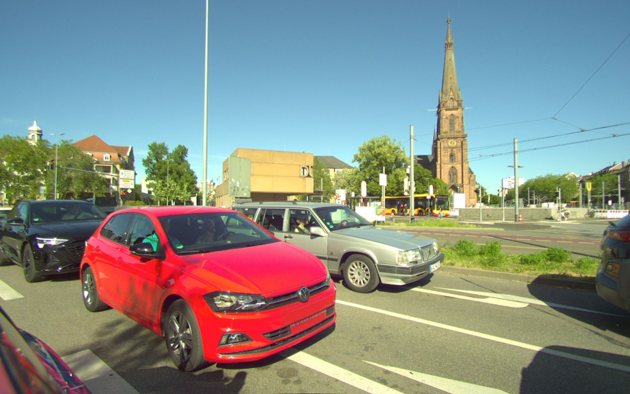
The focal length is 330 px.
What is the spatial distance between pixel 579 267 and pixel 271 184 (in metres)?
32.3

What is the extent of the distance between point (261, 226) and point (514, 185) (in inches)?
1196

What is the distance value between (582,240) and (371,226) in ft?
41.4

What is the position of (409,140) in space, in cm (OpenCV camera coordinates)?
(743, -402, 2437)

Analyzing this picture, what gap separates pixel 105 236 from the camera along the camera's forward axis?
14.2 feet

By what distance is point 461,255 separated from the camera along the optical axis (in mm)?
8640

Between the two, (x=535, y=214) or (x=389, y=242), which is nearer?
(x=389, y=242)

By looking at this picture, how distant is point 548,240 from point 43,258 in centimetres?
1661

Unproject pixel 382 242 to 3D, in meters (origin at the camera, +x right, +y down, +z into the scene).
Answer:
(1.12, 0.71, 5.09)

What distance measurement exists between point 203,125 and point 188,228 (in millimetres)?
10625

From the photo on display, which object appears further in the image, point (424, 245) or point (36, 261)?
point (36, 261)

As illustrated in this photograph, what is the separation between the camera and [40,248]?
6.14m

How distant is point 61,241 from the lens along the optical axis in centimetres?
635

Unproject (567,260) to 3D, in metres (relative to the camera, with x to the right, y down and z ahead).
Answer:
(6.11, 1.50, 7.76)

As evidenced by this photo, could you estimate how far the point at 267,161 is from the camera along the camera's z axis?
37.3m

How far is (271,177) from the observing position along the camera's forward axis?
123ft

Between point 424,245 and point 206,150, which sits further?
point 206,150

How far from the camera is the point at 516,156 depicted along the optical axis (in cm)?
2844

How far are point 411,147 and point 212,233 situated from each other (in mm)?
21581

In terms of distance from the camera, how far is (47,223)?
6942 millimetres

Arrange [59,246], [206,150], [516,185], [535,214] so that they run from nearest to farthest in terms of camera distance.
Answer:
[59,246] < [206,150] < [516,185] < [535,214]

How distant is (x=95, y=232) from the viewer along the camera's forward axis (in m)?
4.72

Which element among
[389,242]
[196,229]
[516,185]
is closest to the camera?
[389,242]
